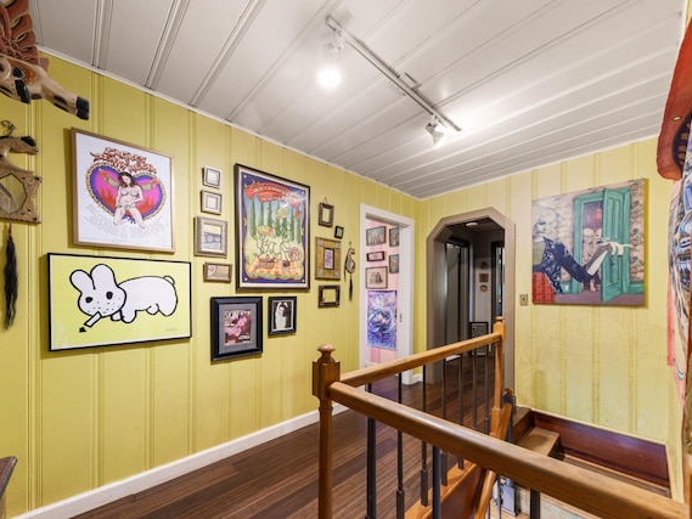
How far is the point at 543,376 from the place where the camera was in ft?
9.29

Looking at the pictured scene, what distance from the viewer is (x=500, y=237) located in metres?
5.42

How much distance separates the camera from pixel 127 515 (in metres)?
1.58

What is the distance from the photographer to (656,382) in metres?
2.29

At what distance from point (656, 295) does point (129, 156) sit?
391cm

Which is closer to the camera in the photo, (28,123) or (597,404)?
(28,123)

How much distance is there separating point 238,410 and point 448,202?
10.5 ft

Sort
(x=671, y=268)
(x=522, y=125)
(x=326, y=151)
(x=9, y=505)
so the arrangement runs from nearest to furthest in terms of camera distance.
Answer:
1. (x=671, y=268)
2. (x=9, y=505)
3. (x=522, y=125)
4. (x=326, y=151)

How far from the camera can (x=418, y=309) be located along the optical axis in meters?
3.90

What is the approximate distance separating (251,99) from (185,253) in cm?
112

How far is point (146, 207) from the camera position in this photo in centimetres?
181

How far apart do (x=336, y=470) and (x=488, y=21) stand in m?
2.74

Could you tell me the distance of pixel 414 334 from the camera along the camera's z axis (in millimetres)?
3866

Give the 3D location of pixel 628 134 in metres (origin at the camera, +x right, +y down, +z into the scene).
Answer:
(2.23, -0.99, 2.32)

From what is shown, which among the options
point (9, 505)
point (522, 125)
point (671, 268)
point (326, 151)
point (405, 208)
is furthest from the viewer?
point (405, 208)

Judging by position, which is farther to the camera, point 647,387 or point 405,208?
point 405,208

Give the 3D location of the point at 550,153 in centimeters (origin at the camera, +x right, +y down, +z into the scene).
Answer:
(186, -97, 267)

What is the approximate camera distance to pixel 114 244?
5.54ft

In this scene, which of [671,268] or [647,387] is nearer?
[671,268]

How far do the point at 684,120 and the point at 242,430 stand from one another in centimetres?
282

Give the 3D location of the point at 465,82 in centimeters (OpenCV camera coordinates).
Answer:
(70, -105, 172)

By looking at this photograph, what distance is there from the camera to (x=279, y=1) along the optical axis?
125 cm

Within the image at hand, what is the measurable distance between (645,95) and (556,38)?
3.10 feet
